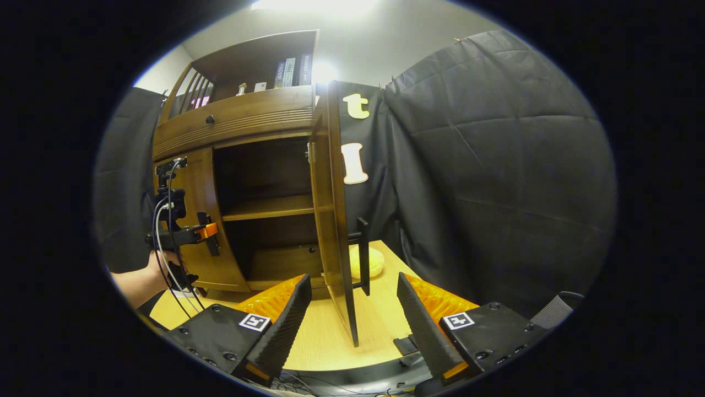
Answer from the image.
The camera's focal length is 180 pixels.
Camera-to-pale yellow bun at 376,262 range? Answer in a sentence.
The depth of the pale yellow bun at 376,262 is 220 millimeters.
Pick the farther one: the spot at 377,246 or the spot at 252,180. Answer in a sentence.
Comparing how far the spot at 377,246 and the spot at 252,180 are from the camera, the farther is the spot at 252,180.
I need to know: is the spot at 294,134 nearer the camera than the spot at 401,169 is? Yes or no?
Yes.
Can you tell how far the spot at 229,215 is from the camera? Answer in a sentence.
The spot at 229,215 lies at roughly 207 millimeters from the camera.
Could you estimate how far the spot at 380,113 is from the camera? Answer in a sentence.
In camera coordinates, the spot at 380,113 has a depth of 429 millimeters.
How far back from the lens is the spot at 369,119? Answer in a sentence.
The spot at 369,119 has a depth from the camera of 419 millimeters.
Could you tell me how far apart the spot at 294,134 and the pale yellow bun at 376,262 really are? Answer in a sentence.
The distance from the spot at 294,134 to the pale yellow bun at 376,262 is 214 millimeters.
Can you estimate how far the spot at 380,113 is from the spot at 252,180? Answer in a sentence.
The distance of the spot at 252,180 from the spot at 380,113 is about 407 millimeters.
